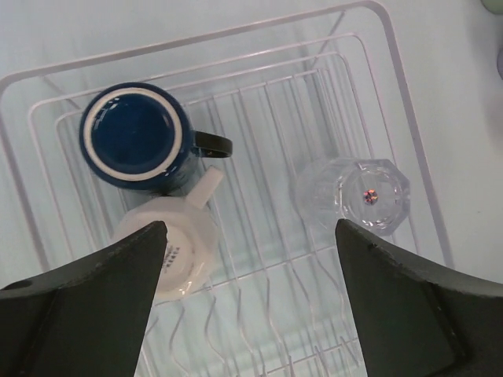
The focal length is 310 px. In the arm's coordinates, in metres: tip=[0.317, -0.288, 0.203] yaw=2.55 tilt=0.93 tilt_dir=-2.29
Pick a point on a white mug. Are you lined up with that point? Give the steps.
White mug: at (192, 231)
Spot straight below the gripper: (223, 212)
Error right in the picture ≈ -0.029 m
Error up in the picture ≈ -0.007 m
Picture right, in the arm's axes = (cos(yaw), sin(yaw)) = (cos(2.55), sin(2.55)) = (-0.830, 0.558)
Picture up, in the arm's axes = (-sin(yaw), cos(yaw)) = (-0.558, -0.830)
Move = error right × picture right + error up × picture up = -0.029 × (-0.830, 0.558) + (-0.007) × (-0.558, -0.830) = (0.028, -0.010) m
Goal = tip + move = (0.317, -0.288) + (0.028, -0.010) = (0.345, -0.298) m
Length of the move = √(0.028² + (-0.010)²) = 0.030 m
Lined up (within 0.02 m)? 0.030 ≥ 0.02, so no
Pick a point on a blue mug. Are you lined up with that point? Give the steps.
Blue mug: at (140, 144)
Spot straight below the gripper: (223, 212)
Error right in the picture ≈ -0.068 m
Error up in the picture ≈ 0.055 m
Picture right, in the arm's axes = (cos(yaw), sin(yaw)) = (cos(2.55), sin(2.55)) = (-0.830, 0.558)
Picture up, in the arm's axes = (-sin(yaw), cos(yaw)) = (-0.558, -0.830)
Move = error right × picture right + error up × picture up = -0.068 × (-0.830, 0.558) + 0.055 × (-0.558, -0.830) = (0.026, -0.084) m
Goal = tip + move = (0.317, -0.288) + (0.026, -0.084) = (0.343, -0.372) m
Length of the move = √(0.026² + (-0.084)²) = 0.088 m
Lined up (within 0.02 m)? 0.088 ≥ 0.02, so no
